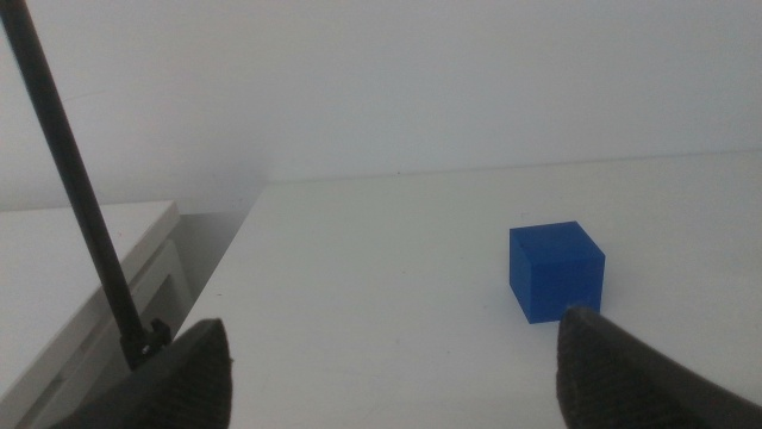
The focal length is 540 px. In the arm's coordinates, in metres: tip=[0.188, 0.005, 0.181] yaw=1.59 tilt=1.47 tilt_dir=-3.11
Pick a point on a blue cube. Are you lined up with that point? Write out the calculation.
Blue cube: at (556, 256)
Spot straight below the gripper: below the image
Offset right in the image ~ 0.105 m
Offset up in the image ~ 0.221 m
Image right, in the arm's axes = (cos(yaw), sin(yaw)) = (cos(1.59), sin(1.59)) = (-0.019, 1.000)
Image up, in the arm's axes = (-sin(yaw), cos(yaw)) = (-1.000, -0.019)
Move = offset right * image right + offset up * image up = 0.105 * (-0.019, 1.000) + 0.221 * (-1.000, -0.019) = (-0.223, 0.101) m
Goal = tip + move = (0.188, 0.005) + (-0.223, 0.101) = (-0.035, 0.106) m
Length of the move = sqrt((-0.223)**2 + 0.101**2) = 0.245 m
Lined up (within 0.02 m)? 0.245 >= 0.02, so no
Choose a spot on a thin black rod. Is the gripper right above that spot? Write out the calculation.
Thin black rod: at (17, 19)
Spot straight below the gripper: below the image
Offset right in the image ~ -0.244 m
Offset up in the image ~ 0.291 m
Image right, in the arm's axes = (cos(yaw), sin(yaw)) = (cos(1.59), sin(1.59)) = (-0.019, 1.000)
Image up, in the arm's axes = (-sin(yaw), cos(yaw)) = (-1.000, -0.019)
Move = offset right * image right + offset up * image up = -0.244 * (-0.019, 1.000) + 0.291 * (-1.000, -0.019) = (-0.286, -0.250) m
Goal = tip + move = (0.188, 0.005) + (-0.286, -0.250) = (-0.098, -0.245) m
Length of the move = sqrt((-0.286)**2 + (-0.250)**2) = 0.380 m
Lined up (within 0.02 m)? 0.380 >= 0.02, so no
